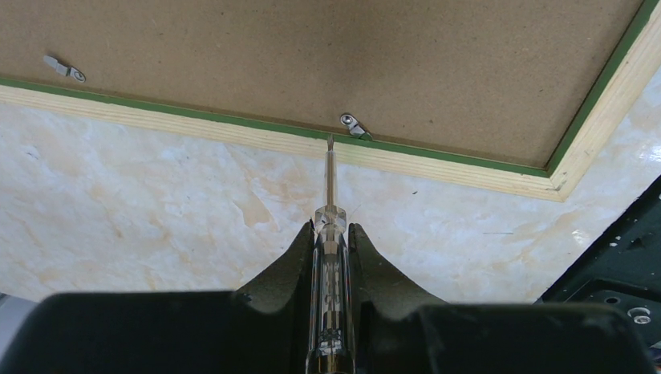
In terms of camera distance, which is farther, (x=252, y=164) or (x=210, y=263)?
(x=210, y=263)

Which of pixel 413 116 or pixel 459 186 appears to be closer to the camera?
pixel 413 116

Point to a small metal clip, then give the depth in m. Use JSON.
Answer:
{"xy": [353, 125], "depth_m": 0.200}

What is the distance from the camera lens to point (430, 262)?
0.916 ft

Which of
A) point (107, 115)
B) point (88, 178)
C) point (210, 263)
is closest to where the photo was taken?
point (107, 115)

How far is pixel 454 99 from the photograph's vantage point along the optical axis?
17.8 centimetres

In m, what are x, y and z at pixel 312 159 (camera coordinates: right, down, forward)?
(-0.012, -0.019, 0.238)

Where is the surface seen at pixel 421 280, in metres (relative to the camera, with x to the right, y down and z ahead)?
(0.078, 0.080, 0.296)

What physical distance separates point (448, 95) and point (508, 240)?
12.8 cm

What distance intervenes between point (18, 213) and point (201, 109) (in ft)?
1.006

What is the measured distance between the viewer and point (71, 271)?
0.437m

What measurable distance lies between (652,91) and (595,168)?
47mm

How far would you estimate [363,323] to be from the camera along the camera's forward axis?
67 millimetres

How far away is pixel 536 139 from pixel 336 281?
5.55 inches

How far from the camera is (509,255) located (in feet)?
0.836

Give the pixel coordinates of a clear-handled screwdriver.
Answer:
[331,268]

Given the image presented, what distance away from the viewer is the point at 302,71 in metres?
0.186

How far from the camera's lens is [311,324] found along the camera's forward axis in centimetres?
9.6

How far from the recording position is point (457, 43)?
160mm
